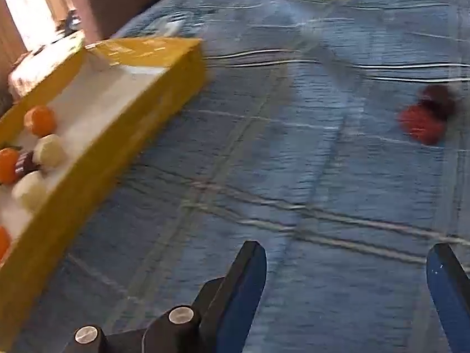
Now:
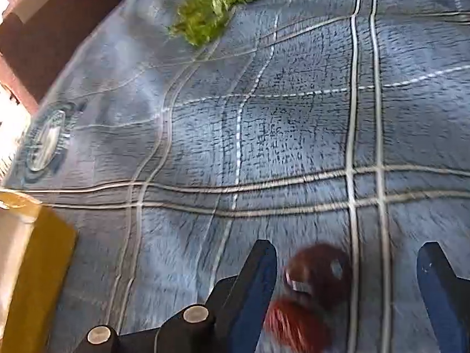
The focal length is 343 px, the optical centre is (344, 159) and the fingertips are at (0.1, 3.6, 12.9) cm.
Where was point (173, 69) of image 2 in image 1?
[312, 4]
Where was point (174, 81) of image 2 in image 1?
[319, 8]
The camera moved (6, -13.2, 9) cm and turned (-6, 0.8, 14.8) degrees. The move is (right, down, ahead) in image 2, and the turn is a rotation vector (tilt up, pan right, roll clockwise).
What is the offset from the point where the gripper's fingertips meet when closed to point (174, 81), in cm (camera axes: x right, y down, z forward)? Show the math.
In image 1: (319, 8)
Lens distortion: significant, but it mostly cancels in the depth
Without the rotation = (319, 8) rotated by (6, -0.8, -14.8) degrees = (268, -24)
Disparity in y = -24 - 81 = -105 px
Pixels from centre = -24 - 159 = -183 px
Depth = (focal length * move down - pixels from centre * move ahead) / disparity = (343 * (-13.2) - (-183) * 9) / (-105) = (-4527.6 - (-1647)) / (-105) = -2880.6 / (-105) = 27.4 cm
Right of the camera: about -15.2 cm
Down from the camera: about -7.0 cm
Offset = (right, down, depth) - fingertips = (-15.2, -7.0, 27.4) - (0.1, 3.6, 12.9) = (-15.3, -10.6, 14.5) cm
Is that point where the fingertips would close? no
